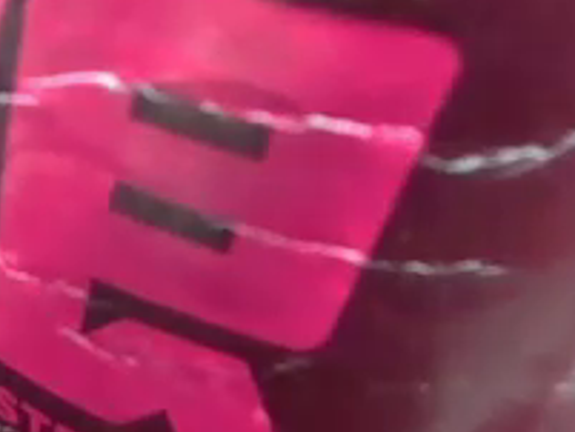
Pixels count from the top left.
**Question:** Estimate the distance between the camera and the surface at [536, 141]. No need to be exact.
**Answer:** 5 centimeters.

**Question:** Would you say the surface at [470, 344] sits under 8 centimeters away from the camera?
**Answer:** Yes.

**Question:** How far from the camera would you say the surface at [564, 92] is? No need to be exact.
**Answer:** 4 centimeters.

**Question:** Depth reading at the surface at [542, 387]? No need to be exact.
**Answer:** 6 centimeters.

